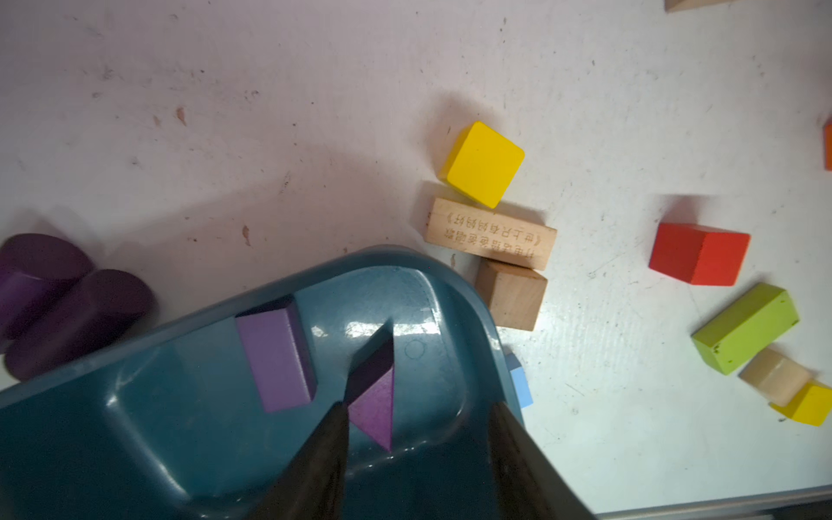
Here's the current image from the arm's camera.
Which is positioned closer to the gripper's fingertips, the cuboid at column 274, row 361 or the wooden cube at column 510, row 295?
the wooden cube
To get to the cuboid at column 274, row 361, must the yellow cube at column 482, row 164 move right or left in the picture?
left
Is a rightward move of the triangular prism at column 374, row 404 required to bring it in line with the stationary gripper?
yes
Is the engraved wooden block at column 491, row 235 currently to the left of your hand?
no
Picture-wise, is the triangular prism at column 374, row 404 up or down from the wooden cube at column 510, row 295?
down
